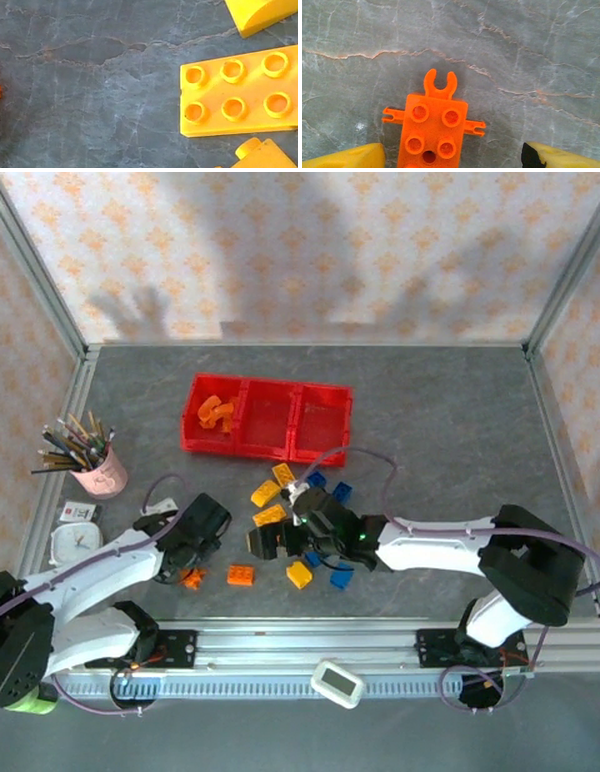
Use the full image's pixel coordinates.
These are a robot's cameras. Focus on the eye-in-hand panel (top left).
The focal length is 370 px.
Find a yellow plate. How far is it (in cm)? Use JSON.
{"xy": [267, 86], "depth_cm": 14.3}
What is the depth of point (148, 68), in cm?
18.6
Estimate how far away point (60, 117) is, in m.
0.212
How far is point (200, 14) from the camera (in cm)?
17.7
